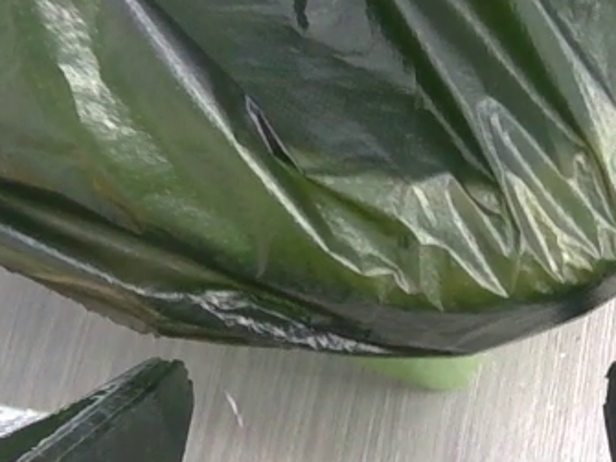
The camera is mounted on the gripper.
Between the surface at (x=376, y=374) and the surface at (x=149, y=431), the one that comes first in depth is the surface at (x=149, y=431).
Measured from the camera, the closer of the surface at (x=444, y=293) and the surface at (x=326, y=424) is the surface at (x=444, y=293).
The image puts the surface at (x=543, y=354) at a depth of 17 inches.
